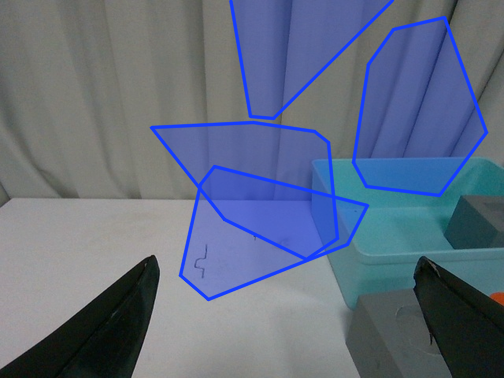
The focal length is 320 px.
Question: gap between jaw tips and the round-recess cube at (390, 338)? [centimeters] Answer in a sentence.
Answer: From the fingertips, the distance to the round-recess cube at (390, 338) comes to 23 cm.

